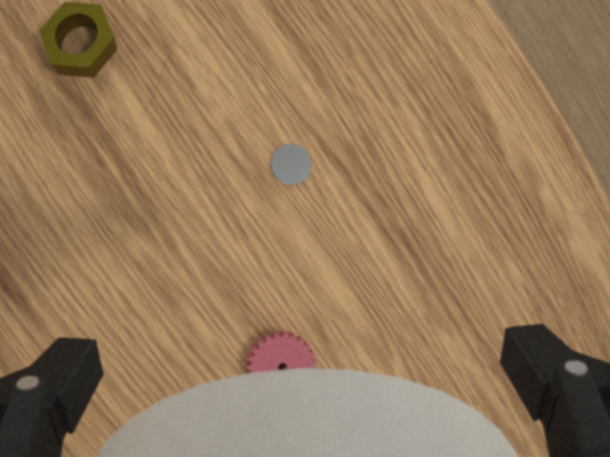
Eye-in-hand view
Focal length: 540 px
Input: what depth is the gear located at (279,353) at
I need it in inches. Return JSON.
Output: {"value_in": 11.8}
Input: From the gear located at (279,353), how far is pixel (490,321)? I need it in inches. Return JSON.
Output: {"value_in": 5.7}
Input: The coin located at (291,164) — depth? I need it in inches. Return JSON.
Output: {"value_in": 12.3}
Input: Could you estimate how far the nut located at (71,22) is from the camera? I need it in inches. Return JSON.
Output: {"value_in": 10.8}
